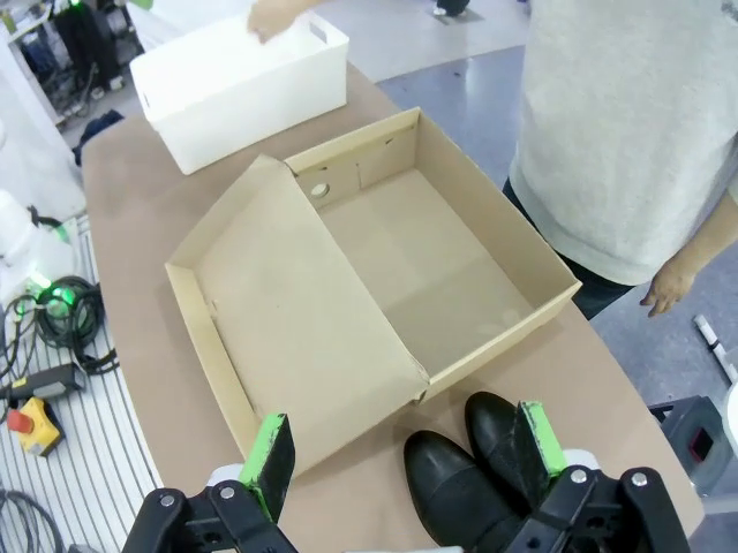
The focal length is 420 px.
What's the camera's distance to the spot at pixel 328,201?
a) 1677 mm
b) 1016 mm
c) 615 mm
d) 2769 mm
c
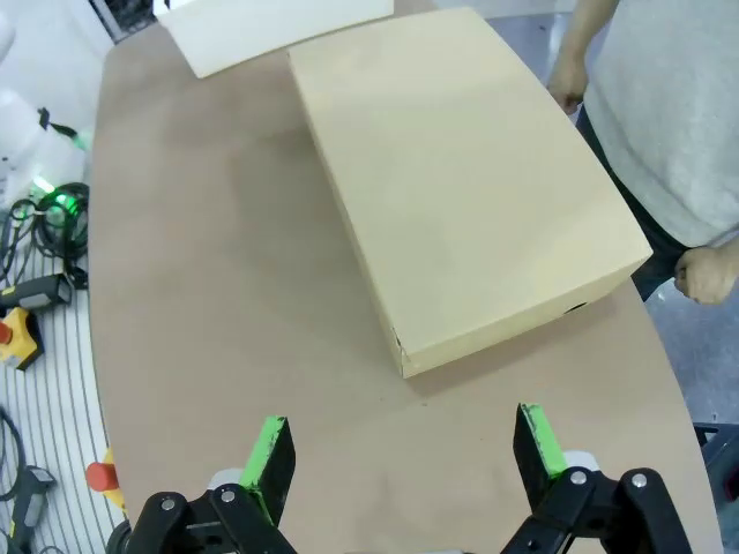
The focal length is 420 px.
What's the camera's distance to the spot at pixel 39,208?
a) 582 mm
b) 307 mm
a
